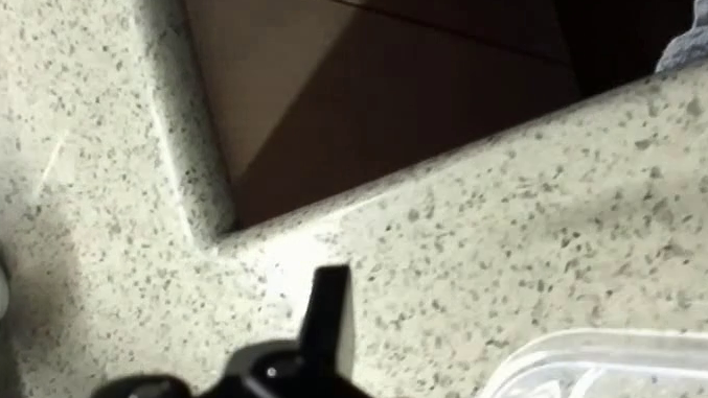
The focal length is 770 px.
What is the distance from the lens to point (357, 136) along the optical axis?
574 millimetres

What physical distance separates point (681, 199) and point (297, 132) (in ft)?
0.978

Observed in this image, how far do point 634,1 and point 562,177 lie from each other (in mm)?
898

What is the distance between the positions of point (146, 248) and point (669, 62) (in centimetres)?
28.5

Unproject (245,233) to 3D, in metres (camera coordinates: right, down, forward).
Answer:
(-0.054, 0.018, 0.393)

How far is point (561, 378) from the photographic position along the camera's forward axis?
0.292m

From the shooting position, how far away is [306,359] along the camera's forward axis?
0.389ft

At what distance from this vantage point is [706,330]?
25.8 centimetres

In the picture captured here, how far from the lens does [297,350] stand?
0.121 meters

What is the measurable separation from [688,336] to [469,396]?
9.6cm

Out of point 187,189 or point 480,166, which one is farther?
point 187,189

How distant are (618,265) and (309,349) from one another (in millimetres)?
185

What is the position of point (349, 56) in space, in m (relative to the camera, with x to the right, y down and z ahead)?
(-0.002, -0.110, 0.599)

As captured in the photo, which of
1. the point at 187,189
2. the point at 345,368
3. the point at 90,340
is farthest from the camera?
the point at 90,340

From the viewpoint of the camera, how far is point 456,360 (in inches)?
12.59

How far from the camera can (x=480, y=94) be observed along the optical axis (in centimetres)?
78.8

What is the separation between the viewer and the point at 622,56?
109.6 centimetres

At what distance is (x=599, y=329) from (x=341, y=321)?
178mm

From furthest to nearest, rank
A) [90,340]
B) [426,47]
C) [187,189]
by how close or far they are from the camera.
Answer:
[426,47] → [90,340] → [187,189]

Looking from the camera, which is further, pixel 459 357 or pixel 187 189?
pixel 187 189

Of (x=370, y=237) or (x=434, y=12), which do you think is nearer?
(x=370, y=237)

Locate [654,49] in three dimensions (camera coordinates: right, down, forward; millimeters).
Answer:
(433, -216, 1078)

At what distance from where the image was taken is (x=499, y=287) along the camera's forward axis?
305 millimetres
